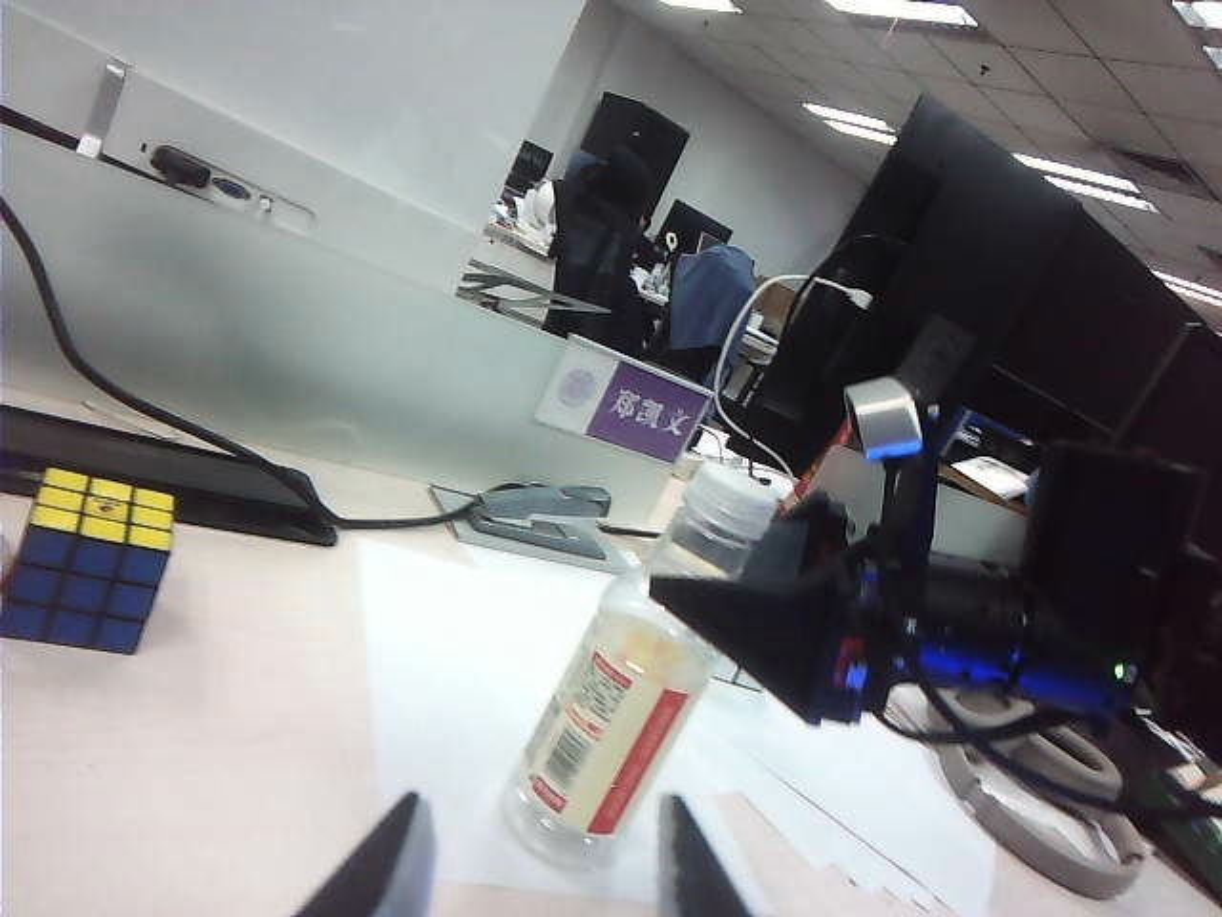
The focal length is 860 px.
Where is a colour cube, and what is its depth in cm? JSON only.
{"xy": [86, 572], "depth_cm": 38.3}
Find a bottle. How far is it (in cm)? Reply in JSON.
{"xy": [638, 673], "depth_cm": 38.0}
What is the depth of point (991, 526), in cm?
124.9
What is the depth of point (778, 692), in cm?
34.9
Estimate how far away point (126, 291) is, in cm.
59.7
